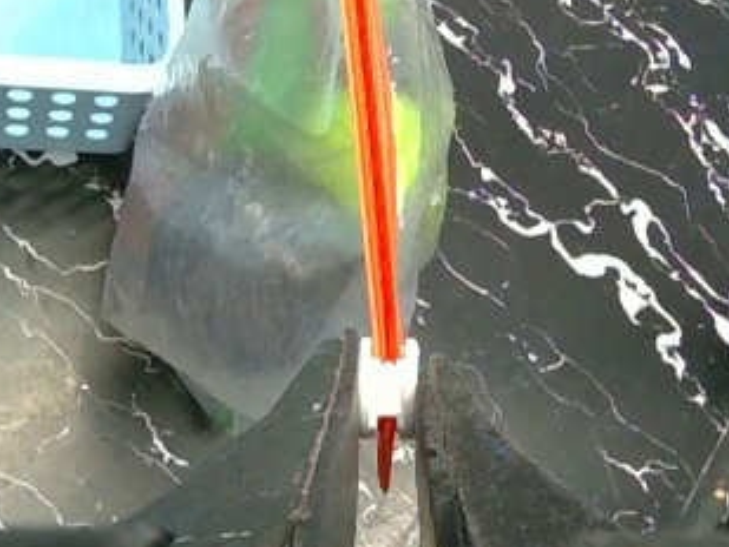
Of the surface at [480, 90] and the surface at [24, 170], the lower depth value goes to the surface at [24, 170].
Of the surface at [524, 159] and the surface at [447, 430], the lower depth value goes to the surface at [447, 430].
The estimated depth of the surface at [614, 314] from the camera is 18 inches.
